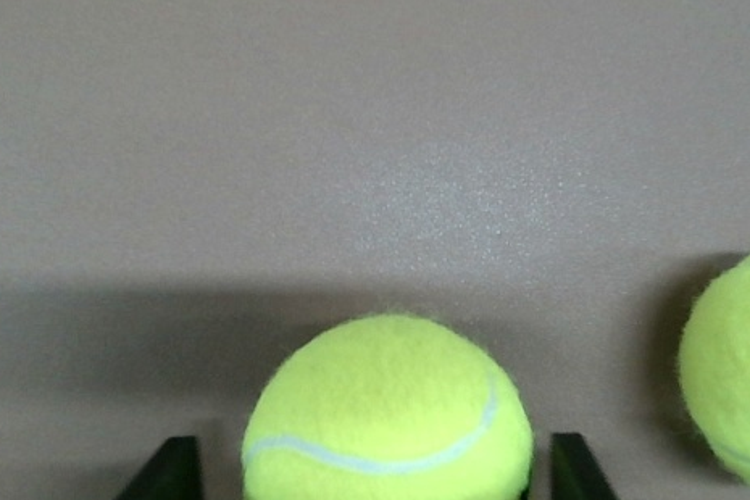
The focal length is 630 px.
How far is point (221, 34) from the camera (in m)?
0.179
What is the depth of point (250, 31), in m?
0.180
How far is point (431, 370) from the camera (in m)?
0.128
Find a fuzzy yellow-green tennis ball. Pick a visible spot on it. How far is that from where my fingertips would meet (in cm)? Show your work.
Where the fingertips would meet: pixel (377, 460), depth: about 16.4 cm
Fuzzy yellow-green tennis ball: pixel (387, 444), depth: about 11.8 cm
Ahead = object depth - fingertip depth = 11.8 - 16.4 = -4.6 cm
Right of the fingertips: about 0.5 cm
Down from the fingertips: about -2.0 cm
Distance = sqrt(ahead^2 + right^2 + down^2) = sqrt((-4.6)^2 + 0.5^2 + (-2.0)^2) = 5.0 cm
